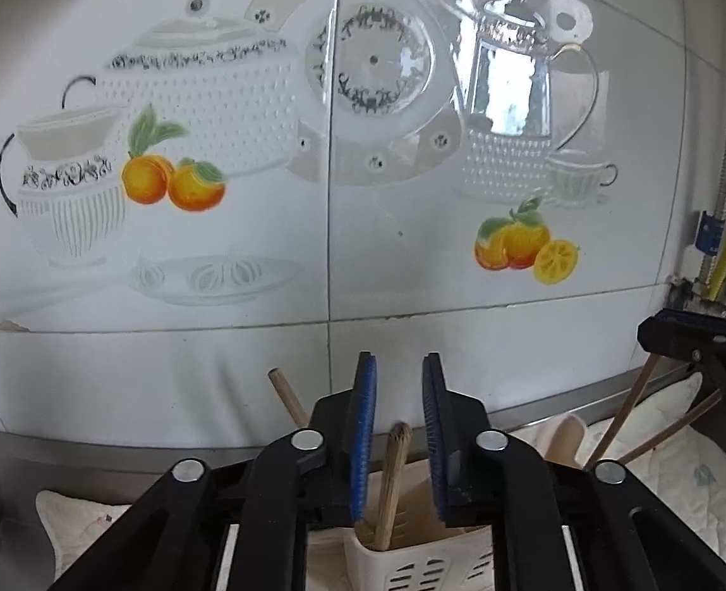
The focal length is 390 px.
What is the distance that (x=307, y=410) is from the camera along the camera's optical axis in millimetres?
285

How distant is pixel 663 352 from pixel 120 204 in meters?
0.305

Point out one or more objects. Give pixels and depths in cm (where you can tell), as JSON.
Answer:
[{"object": "wooden chopstick", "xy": [389, 479]}, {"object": "white slotted utensil holder", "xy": [427, 571], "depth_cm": 20.4}]

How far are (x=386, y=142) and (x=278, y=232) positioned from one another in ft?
0.271

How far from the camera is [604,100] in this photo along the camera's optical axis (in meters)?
0.228

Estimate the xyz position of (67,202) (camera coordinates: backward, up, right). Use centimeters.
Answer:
(-18.5, 5.2, -18.6)

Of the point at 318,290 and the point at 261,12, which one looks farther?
the point at 318,290

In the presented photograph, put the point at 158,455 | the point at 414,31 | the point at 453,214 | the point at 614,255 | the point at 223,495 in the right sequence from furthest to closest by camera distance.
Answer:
the point at 614,255 → the point at 158,455 → the point at 453,214 → the point at 414,31 → the point at 223,495

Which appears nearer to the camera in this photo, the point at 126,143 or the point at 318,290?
the point at 126,143

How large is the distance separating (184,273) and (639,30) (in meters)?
0.397

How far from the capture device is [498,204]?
24.7 centimetres

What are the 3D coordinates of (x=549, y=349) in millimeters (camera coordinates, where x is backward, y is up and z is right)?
(-316, -50, 164)

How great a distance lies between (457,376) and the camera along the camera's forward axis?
302 millimetres

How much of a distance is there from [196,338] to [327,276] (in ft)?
0.321

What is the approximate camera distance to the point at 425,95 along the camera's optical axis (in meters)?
0.207

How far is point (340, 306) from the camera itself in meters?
0.253

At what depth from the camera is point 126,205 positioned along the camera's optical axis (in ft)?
0.645

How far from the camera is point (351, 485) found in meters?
0.072
